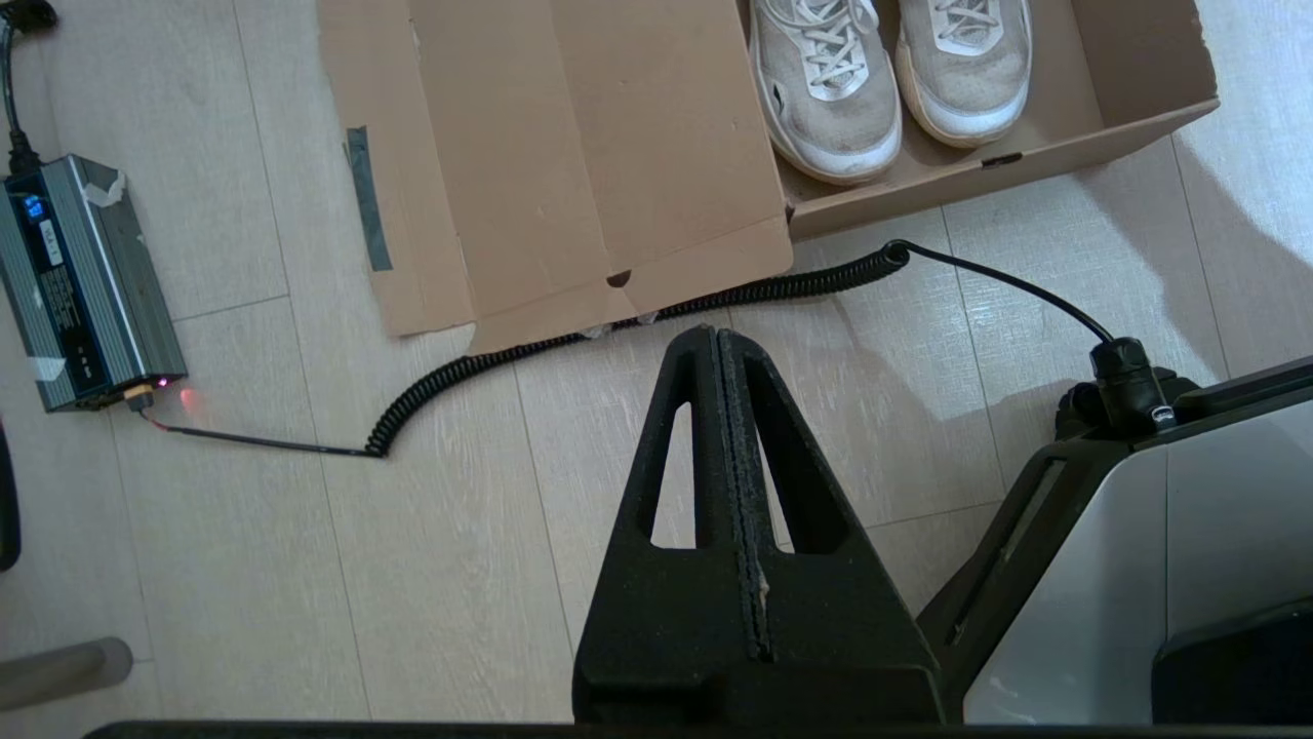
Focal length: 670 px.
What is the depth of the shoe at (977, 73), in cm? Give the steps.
Real size: about 10.4 cm
Edges: (898, 73), (1029, 73)
Size in the image = 1029 - 898 = 131 px
Distance from the camera = focal length * real size / size in the image = 670 * 10.4 / 131 = 53.2 cm
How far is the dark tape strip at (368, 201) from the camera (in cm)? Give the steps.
Real size: about 14.6 cm
Edges: (354, 128), (381, 269)
Size in the image = sqrt((381 - 354)^2 + (269 - 128)^2) = 144 px
Distance from the camera = focal length * real size / size in the image = 670 * 14.6 / 144 = 67.9 cm
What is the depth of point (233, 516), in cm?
68.5
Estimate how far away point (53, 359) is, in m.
0.652
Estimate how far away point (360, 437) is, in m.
0.671
